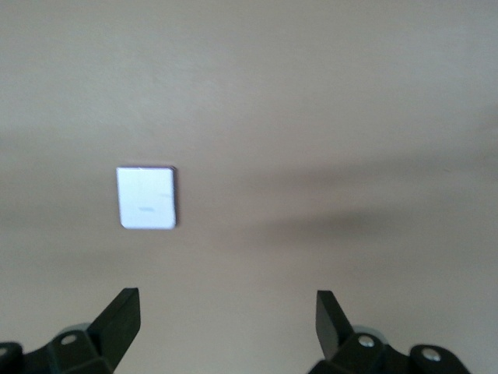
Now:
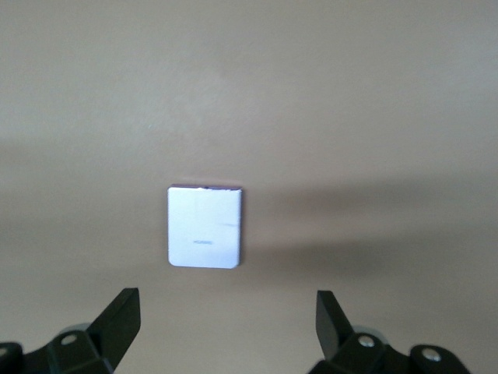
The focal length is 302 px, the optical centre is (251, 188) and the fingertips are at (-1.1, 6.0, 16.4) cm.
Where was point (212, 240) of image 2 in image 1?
[152, 207]
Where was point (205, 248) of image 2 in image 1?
[147, 213]
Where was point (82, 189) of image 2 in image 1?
[52, 172]
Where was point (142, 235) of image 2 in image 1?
[100, 206]
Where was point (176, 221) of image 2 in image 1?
[125, 193]
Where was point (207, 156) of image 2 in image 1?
[146, 143]
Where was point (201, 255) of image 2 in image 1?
[145, 219]
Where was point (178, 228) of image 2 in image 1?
[127, 199]
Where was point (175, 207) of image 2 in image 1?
[123, 183]
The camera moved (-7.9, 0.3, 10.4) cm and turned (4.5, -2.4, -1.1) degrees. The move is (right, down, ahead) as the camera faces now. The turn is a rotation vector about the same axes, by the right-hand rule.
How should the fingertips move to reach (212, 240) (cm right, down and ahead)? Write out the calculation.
Match in image 1: (152, 207)
Lens distortion: small
Without the rotation = (152, 207) rotated by (-4.5, 2.4, 1.1) degrees = (165, 229)
Disparity in x = 165 - 212 = -47 px
Pixels from centre = 165 - 251 = -86 px
Depth = (focal length * move right - pixels from centre * move ahead) / disparity = (302 * (-7.9) - (-86) * 10.4) / (-47) = (-2385.8 - (-894.4)) / (-47) = -1491.4 / (-47) = 31.7 cm
Right of the camera = (x - centre x) * depth / focal length = (212 - 251) * 31.7 / 302 = -4.1 cm
Down from the camera = (y - centre y) * depth / focal length = (240 - 188) * 31.7 / 302 = 5.5 cm
Offset = (right, down, depth) - fingertips = (-4.1, 5.5, 31.7) - (-1.1, 6.0, 16.4) = (-3.0, -0.5, 15.3) cm
Between the fingers? no
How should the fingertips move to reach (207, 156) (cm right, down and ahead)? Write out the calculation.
Match in image 1: (146, 143)
Lens distortion: small
Without the rotation = (146, 143) rotated by (-4.5, 2.4, 1.1) degrees = (161, 166)
Disparity in x = 161 - 207 = -46 px
Pixels from centre = 161 - 251 = -90 px
Depth = (focal length * move right - pixels from centre * move ahead) / disparity = (302 * (-7.9) - (-90) * 10.4) / (-46) = (-2385.8 - (-936)) / (-46) = -1449.8 / (-46) = 31.5 cm
Right of the camera = (x - centre x) * depth / focal length = (207 - 251) * 31.5 / 302 = -4.6 cm
Down from the camera = (y - centre y) * depth / focal length = (156 - 188) * 31.5 / 302 = -3.3 cm
Offset = (right, down, depth) - fingertips = (-4.6, -3.3, 31.5) - (-1.1, 6.0, 16.4) = (-3.5, -9.3, 15.1) cm
Between the fingers? no
